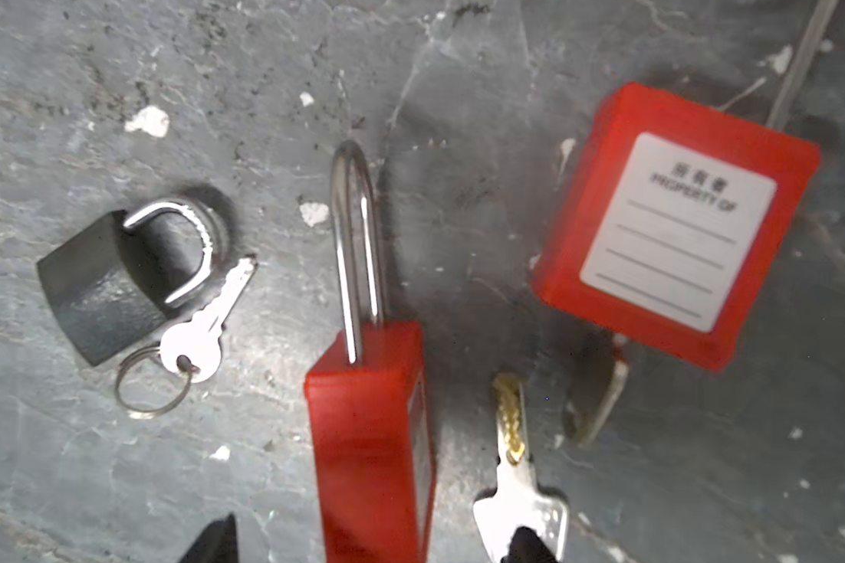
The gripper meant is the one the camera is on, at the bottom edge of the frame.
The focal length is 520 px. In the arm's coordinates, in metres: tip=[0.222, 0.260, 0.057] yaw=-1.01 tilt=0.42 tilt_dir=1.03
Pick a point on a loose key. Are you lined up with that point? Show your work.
Loose key: at (514, 487)
Where the gripper would land: (375, 514)
Offset right in the image ≈ 0.031 m
Offset up in the image ≈ -0.011 m, ignoring height (the point only appears above the landing spot because of the viewpoint)
Image right, in the arm's axes = (cos(yaw), sin(yaw)) = (cos(-1.01), sin(-1.01)) = (0.532, -0.847)
Image up, in the arm's axes = (-sin(yaw), cos(yaw)) = (0.847, 0.532)
Move = offset right * image right + offset up * image up = 0.031 * (0.532, -0.847) + (-0.011) * (0.847, 0.532) = (0.007, -0.032) m
New position = tip + move = (0.222, 0.260) + (0.007, -0.032) = (0.229, 0.228) m
Distance to move = sqrt(0.007^2 + (-0.032)^2) = 0.033 m
Lined up (within 0.02 m)? 0.033 >= 0.02, so no
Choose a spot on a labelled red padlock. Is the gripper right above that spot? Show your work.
Labelled red padlock: at (675, 227)
Where the gripper would land: (375, 514)
Offset right in the image ≈ 0.059 m
Offset up in the image ≈ 0.054 m
Image right, in the arm's axes = (cos(yaw), sin(yaw)) = (cos(-1.01), sin(-1.01)) = (0.532, -0.847)
Image up, in the arm's axes = (-sin(yaw), cos(yaw)) = (0.847, 0.532)
Move = offset right * image right + offset up * image up = 0.059 * (0.532, -0.847) + 0.054 * (0.847, 0.532) = (0.077, -0.021) m
New position = tip + move = (0.222, 0.260) + (0.077, -0.021) = (0.299, 0.239) m
Distance to move = sqrt(0.077^2 + (-0.021)^2) = 0.080 m
Lined up (within 0.02 m)? 0.080 >= 0.02, so no
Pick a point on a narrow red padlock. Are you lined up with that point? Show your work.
Narrow red padlock: at (372, 454)
Where the gripper would land: (375, 514)
Offset right in the image ≈ -0.001 m
Offset up in the image ≈ 0.012 m
Image right, in the arm's axes = (cos(yaw), sin(yaw)) = (cos(-1.01), sin(-1.01)) = (0.532, -0.847)
Image up, in the arm's axes = (-sin(yaw), cos(yaw)) = (0.847, 0.532)
Move = offset right * image right + offset up * image up = -0.001 * (0.532, -0.847) + 0.012 * (0.847, 0.532) = (0.010, 0.007) m
New position = tip + move = (0.222, 0.260) + (0.010, 0.007) = (0.232, 0.267) m
Distance to move = sqrt(0.010^2 + 0.007^2) = 0.012 m
Lined up (within 0.02 m)? 0.012 < 0.02, so yes
